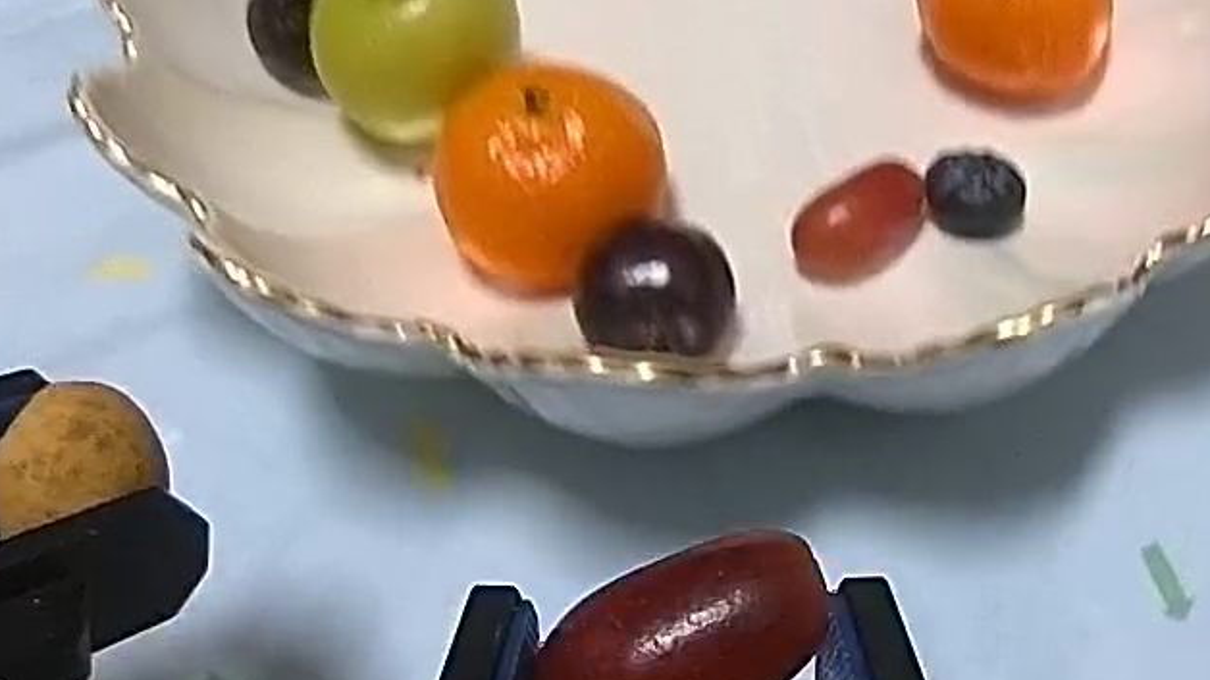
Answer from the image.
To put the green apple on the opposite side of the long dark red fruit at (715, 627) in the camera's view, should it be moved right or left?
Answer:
right
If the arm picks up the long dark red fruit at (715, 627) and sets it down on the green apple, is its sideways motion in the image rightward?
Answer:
no
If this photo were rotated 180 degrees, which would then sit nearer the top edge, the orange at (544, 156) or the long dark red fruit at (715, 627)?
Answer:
the long dark red fruit
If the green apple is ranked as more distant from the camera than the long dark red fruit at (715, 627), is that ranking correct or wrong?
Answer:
correct
